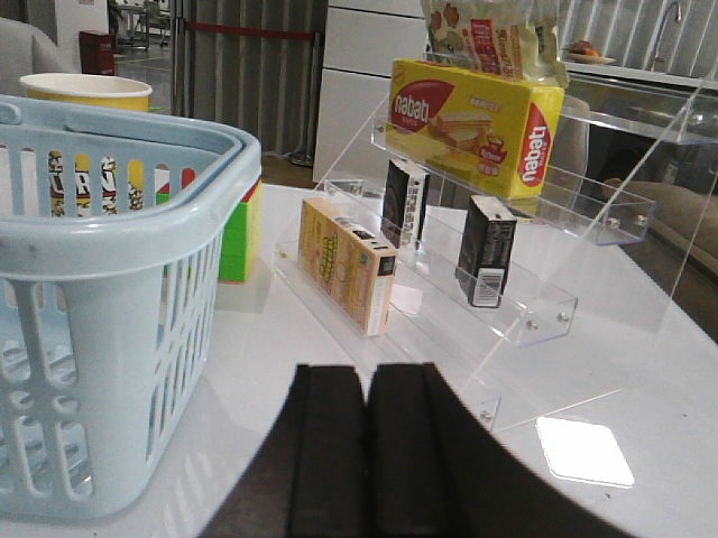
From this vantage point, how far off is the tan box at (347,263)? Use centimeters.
51.3
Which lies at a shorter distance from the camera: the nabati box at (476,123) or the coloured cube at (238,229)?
nabati box
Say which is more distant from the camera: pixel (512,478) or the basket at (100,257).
basket at (100,257)
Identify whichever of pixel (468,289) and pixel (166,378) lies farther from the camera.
pixel (468,289)
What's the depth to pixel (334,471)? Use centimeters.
8.2
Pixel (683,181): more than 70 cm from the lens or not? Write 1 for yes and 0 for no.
0
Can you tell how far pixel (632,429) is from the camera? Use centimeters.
43.5
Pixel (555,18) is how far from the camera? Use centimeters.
46.7
